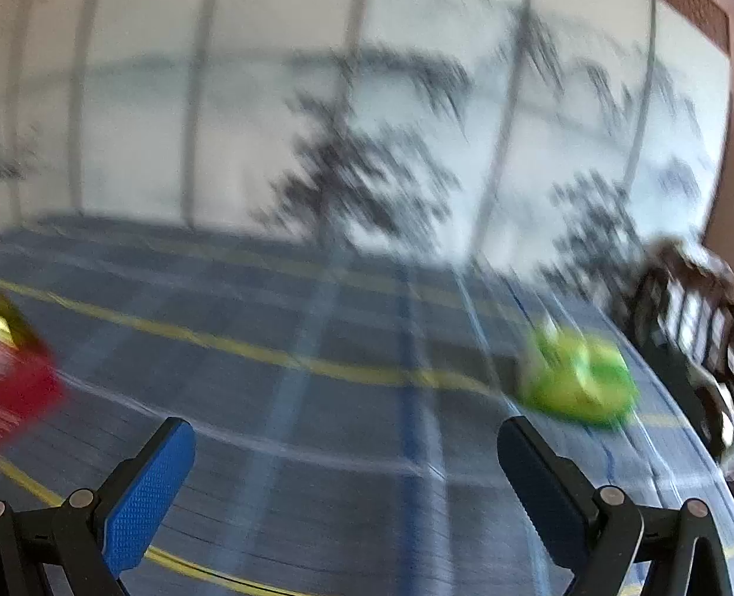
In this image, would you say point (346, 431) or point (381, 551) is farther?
point (346, 431)

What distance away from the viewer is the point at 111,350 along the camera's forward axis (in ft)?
0.949

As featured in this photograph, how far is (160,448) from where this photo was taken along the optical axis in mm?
81

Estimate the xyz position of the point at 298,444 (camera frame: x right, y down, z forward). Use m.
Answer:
(-0.049, 0.107, 0.245)

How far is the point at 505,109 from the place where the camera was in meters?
0.949

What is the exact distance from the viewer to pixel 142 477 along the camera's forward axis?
0.226ft

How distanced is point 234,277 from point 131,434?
28.9 centimetres

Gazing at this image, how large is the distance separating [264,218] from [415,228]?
480mm

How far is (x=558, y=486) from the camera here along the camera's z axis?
0.072 meters

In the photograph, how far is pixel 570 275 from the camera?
1.154 meters

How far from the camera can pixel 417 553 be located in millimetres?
177

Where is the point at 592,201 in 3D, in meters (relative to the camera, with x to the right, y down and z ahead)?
(0.772, -0.334, 1.028)

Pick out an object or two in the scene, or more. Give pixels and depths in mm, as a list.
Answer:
- green packet (578,380): 305 mm

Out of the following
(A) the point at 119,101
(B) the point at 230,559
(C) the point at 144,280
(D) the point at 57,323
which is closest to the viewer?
(B) the point at 230,559

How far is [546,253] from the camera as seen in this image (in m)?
1.138

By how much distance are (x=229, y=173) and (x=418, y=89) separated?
2.102 ft

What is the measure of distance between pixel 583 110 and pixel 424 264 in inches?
33.73

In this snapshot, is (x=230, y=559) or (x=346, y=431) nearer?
(x=230, y=559)
